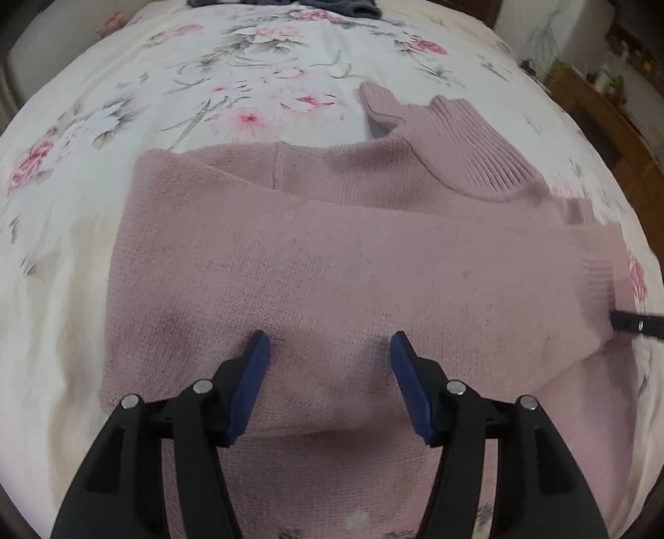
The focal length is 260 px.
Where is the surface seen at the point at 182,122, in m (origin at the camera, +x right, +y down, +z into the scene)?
(-0.127, -0.126, 0.170)

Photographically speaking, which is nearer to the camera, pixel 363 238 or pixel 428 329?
pixel 428 329

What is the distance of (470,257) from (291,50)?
1.159 ft

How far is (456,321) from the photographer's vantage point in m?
0.132

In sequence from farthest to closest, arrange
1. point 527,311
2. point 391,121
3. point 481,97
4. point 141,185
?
point 481,97 → point 391,121 → point 527,311 → point 141,185

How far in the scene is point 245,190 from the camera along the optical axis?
14.4cm

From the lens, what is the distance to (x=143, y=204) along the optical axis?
0.115 metres

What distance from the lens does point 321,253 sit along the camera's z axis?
0.454 ft

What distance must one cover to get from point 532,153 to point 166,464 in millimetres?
436

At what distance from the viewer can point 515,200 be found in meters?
0.192

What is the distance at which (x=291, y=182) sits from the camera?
15.8cm

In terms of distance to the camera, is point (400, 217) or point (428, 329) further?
point (400, 217)

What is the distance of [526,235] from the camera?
0.570 ft

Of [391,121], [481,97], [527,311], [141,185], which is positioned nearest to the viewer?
[141,185]

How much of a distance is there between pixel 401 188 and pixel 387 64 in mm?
275

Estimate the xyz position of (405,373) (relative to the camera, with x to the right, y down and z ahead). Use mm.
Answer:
(29, 40, 94)

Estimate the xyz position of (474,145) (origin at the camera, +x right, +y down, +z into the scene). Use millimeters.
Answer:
(145, -126, 216)

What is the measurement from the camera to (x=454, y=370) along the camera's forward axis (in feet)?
0.390

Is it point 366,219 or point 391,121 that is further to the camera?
point 391,121

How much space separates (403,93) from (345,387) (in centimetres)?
31.0

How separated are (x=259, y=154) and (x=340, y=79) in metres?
0.167

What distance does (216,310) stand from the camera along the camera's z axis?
0.367 ft

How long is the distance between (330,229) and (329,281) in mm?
32
